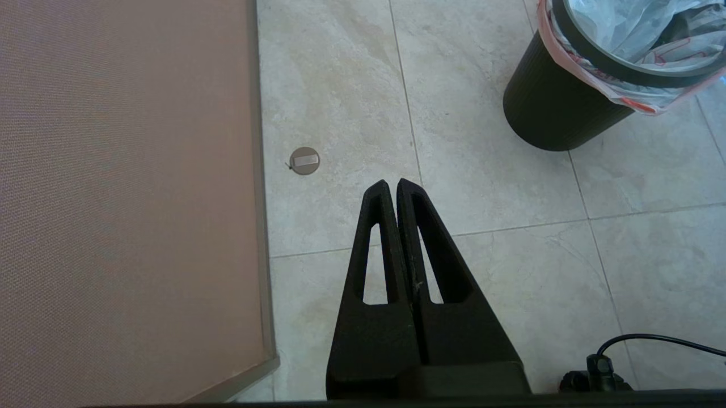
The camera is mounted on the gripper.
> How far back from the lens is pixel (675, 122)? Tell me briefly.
That's 74.2 centimetres.
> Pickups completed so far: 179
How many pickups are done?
179 pickups
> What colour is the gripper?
The gripper is black.
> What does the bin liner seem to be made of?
It seems to be made of thin plastic.
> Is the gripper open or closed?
It's closed.
